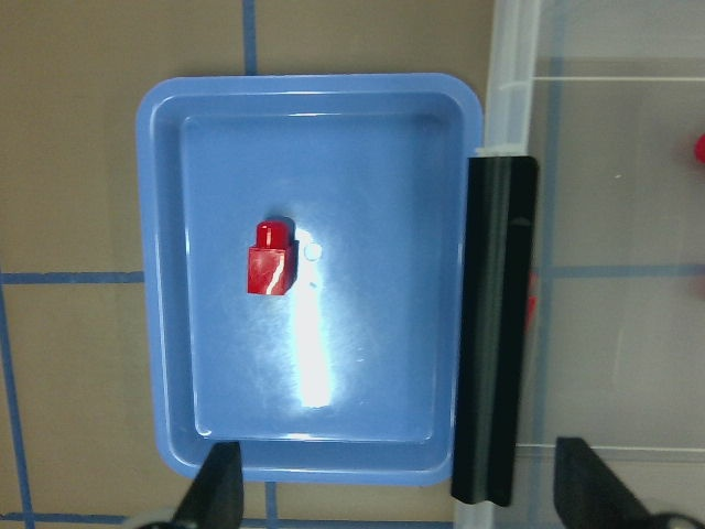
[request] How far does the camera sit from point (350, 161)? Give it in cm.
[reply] 39.9 cm
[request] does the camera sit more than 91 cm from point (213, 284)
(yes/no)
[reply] No
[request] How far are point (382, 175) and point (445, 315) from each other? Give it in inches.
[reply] 4.8 in
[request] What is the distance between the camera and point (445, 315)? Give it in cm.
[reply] 41.0 cm
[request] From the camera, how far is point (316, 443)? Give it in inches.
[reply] 17.2 in
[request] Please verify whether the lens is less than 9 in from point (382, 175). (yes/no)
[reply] No
